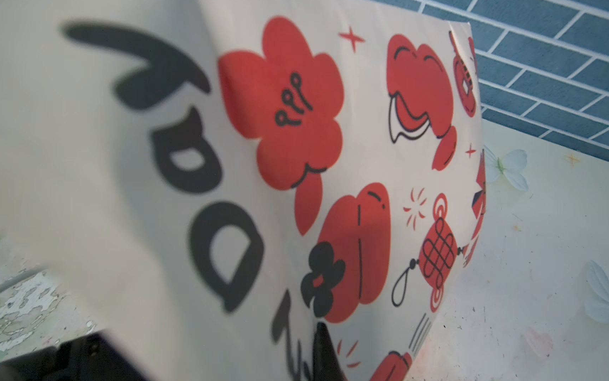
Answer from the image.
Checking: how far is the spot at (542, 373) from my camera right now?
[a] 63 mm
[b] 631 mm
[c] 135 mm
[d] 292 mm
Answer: [d]
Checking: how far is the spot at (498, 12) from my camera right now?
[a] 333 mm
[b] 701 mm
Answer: [a]
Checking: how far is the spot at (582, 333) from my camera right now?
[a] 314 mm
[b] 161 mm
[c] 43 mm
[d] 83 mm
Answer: [a]
